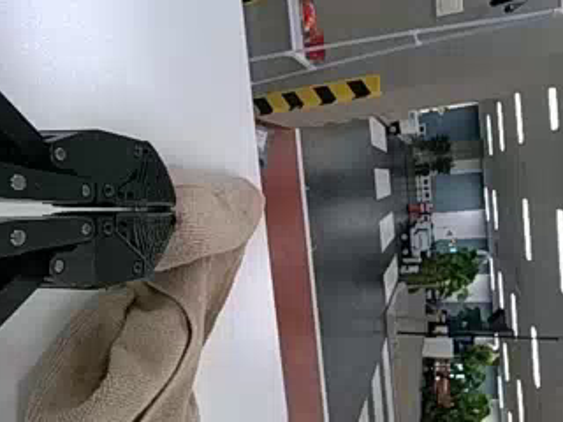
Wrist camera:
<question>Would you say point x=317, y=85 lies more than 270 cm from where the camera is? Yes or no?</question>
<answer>no</answer>
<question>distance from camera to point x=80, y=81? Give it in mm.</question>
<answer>303 mm</answer>
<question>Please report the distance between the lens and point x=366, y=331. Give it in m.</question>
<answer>4.980 m</answer>
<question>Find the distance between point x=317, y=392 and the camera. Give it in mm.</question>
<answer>3135 mm</answer>
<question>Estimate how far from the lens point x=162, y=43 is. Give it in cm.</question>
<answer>39.4 cm</answer>
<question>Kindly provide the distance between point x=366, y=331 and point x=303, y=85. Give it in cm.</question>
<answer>382.1 cm</answer>
